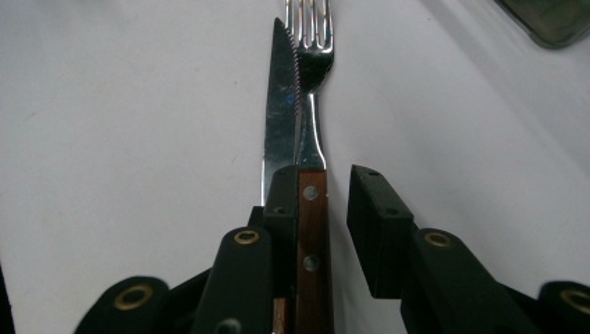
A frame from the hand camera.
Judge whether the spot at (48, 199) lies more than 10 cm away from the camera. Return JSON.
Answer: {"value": true}
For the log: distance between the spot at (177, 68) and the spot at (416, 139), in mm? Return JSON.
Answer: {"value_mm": 122}
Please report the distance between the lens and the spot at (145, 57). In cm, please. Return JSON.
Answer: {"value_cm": 15.9}
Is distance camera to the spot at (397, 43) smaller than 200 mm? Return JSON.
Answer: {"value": true}
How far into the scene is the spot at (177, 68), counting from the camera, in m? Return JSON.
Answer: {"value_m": 0.155}
